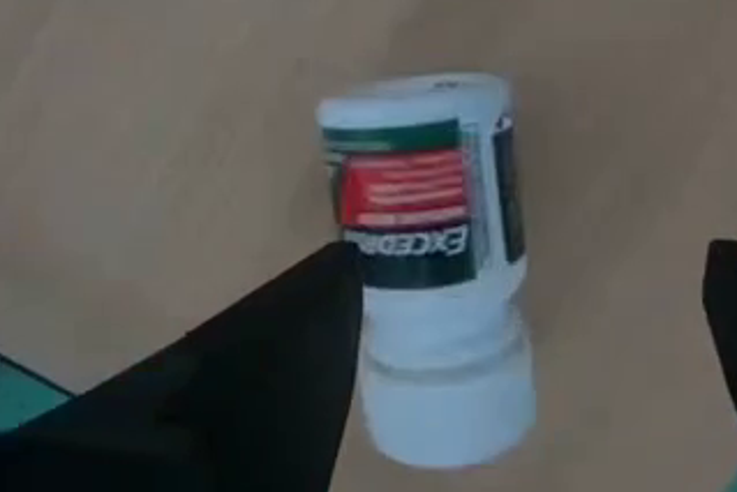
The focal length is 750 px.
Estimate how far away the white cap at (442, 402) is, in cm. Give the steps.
Physical size: about 3.1 cm
Edge pixels: (365, 421), (532, 382)
Size in the image = sqrt((532 - 365)^2 + (421 - 382)^2) = 171 px
Depth = focal length * physical size / size in the image = 750 * 3.1 / 171 = 13.6 cm
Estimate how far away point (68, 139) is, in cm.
15.4
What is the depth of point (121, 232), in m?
0.16
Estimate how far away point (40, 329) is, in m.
0.16
